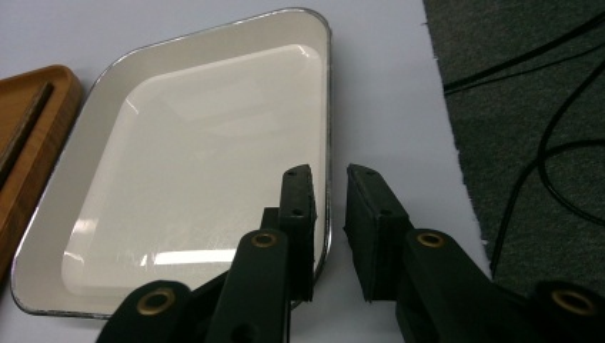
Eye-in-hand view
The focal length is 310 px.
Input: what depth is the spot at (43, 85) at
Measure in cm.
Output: 22.9 centimeters
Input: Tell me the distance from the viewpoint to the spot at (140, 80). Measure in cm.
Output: 20.0 centimeters
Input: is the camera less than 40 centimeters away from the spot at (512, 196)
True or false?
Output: false
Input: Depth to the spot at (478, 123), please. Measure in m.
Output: 0.769 meters
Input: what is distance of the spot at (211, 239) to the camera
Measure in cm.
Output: 13.5 centimeters
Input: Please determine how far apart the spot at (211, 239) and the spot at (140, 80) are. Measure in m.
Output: 0.128 meters
